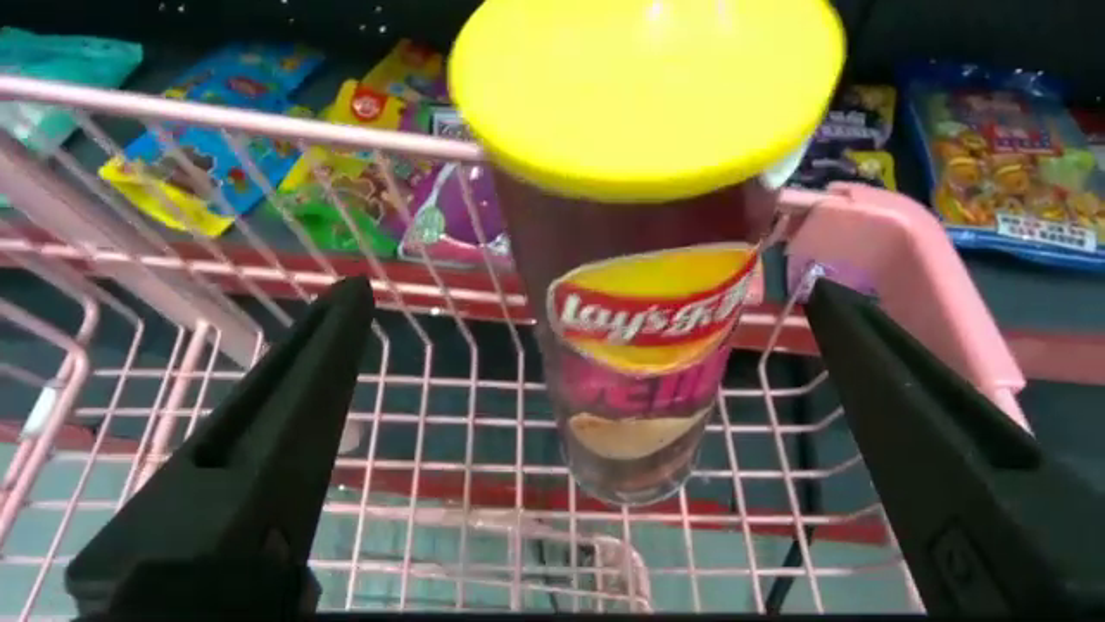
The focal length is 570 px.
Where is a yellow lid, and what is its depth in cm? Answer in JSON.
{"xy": [634, 101], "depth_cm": 8.7}
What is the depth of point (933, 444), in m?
0.08
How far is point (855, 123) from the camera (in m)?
0.51
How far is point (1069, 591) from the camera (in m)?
0.06
